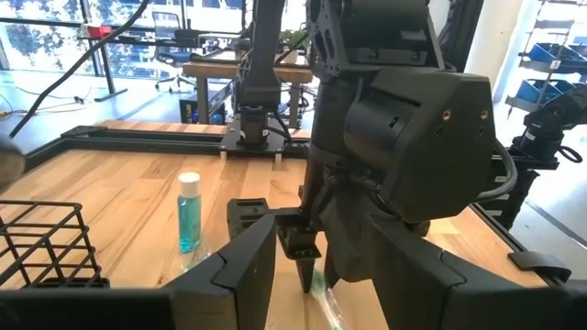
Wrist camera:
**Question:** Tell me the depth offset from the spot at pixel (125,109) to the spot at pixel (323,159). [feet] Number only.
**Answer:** -10.2

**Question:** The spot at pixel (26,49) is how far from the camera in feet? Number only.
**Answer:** 12.5

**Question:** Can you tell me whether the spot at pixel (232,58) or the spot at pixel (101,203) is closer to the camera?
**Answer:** spot at pixel (101,203)

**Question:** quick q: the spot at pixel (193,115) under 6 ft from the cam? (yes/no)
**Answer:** no

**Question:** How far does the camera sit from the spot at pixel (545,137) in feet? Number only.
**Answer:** 2.0

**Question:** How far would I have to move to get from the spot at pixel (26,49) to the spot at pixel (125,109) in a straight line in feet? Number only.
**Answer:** 6.1

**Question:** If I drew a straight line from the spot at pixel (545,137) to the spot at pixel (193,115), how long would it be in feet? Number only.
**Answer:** 7.0

